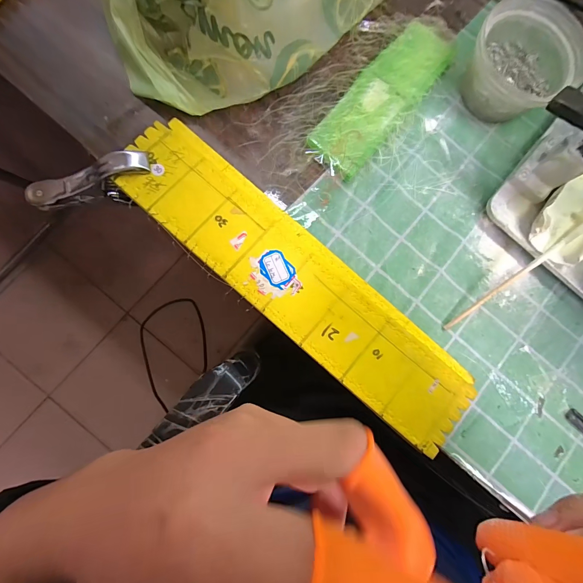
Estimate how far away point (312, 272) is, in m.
0.248
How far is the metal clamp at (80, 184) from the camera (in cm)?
27.6
